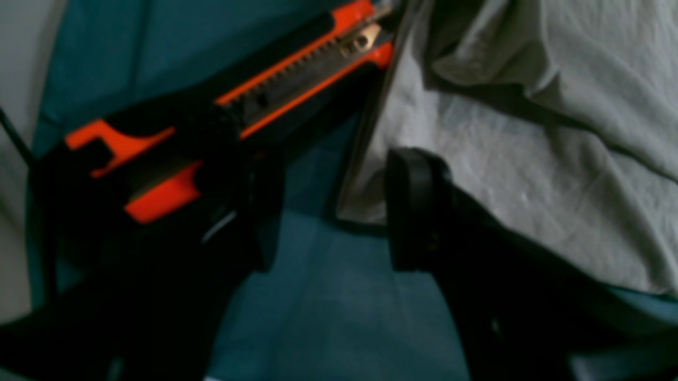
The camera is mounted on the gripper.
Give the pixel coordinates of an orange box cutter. 296,80
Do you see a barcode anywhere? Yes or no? no
